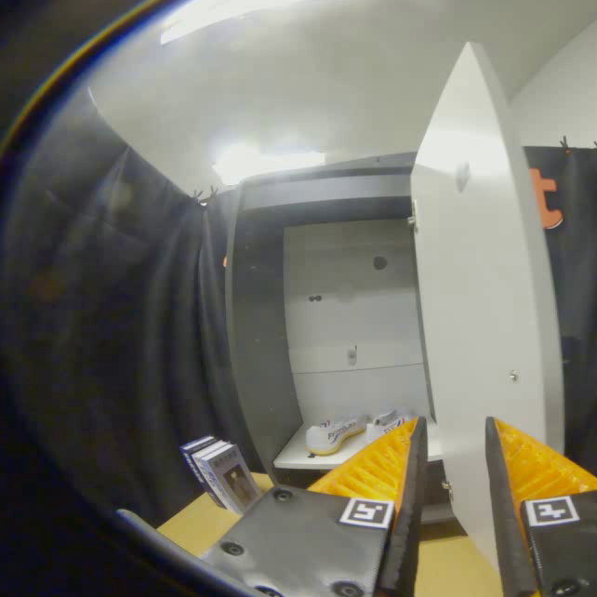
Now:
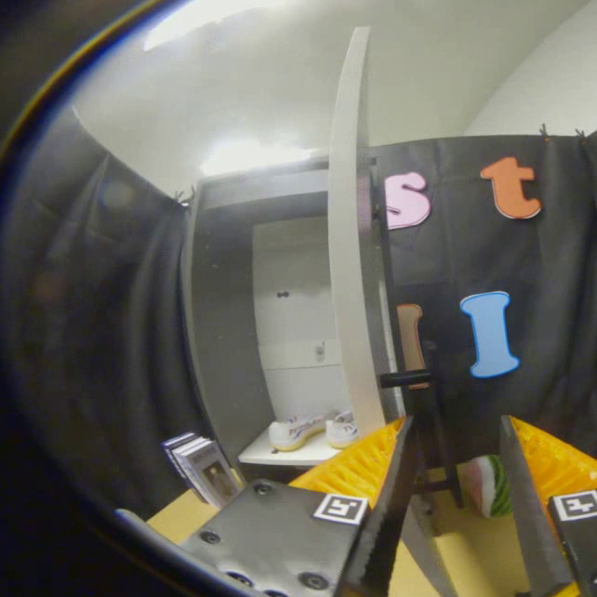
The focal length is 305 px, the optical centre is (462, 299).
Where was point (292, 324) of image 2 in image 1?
[324, 327]
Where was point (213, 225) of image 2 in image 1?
[253, 226]
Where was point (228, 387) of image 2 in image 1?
[263, 390]
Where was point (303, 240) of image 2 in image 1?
[337, 244]
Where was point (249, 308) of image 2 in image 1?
[280, 311]
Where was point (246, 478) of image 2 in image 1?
[280, 483]
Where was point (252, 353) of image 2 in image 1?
[283, 356]
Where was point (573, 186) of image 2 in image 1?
[593, 198]
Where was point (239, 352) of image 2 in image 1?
[272, 355]
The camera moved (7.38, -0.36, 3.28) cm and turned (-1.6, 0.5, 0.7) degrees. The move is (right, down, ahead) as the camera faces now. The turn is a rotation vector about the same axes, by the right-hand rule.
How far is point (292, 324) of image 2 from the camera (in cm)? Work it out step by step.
Match in image 1: (324, 327)
Lens distortion: too large to triangulate
Estimated depth ≈ 68.2 cm
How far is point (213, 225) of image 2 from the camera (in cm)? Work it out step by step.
Match in image 1: (253, 226)
Lens distortion: too large to triangulate
Estimated depth ≈ 44.7 cm
